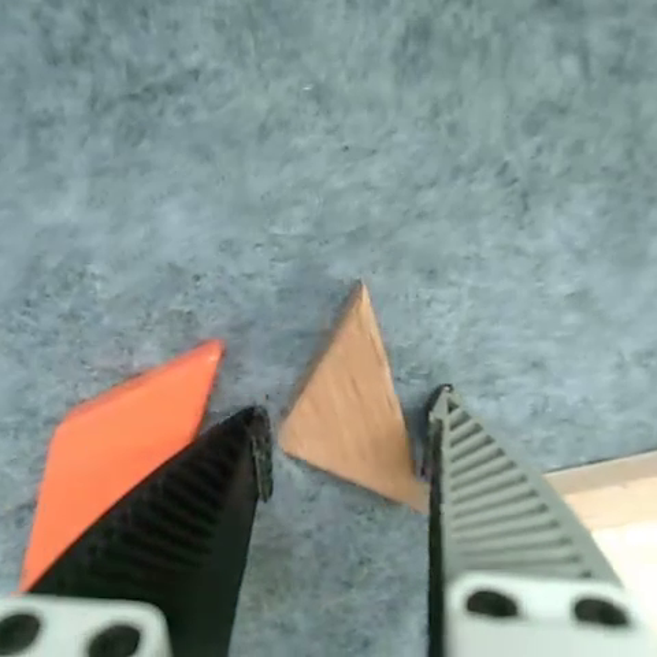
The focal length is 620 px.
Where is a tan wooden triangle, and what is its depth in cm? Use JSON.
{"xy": [341, 397], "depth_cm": 11.5}
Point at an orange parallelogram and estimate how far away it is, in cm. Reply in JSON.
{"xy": [122, 444], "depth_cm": 11.5}
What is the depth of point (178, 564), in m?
0.087
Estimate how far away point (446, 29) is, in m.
0.101
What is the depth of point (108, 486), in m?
0.118
